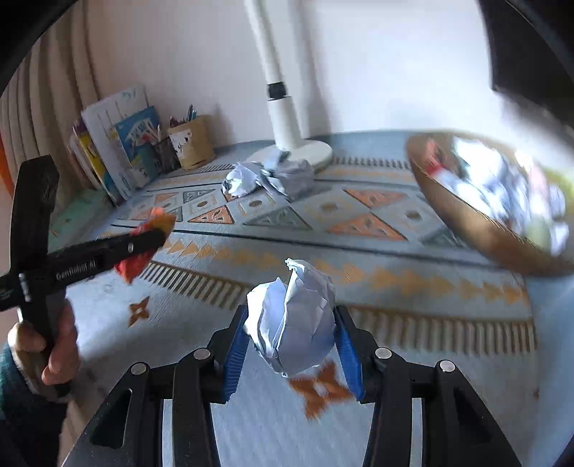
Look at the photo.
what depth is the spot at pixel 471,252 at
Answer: 167 millimeters
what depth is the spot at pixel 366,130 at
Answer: 364 millimeters
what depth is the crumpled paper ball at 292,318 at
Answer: 94 millimeters
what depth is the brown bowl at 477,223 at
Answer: 111 millimeters
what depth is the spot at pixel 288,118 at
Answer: 332 millimeters
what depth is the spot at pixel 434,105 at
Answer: 267 millimeters
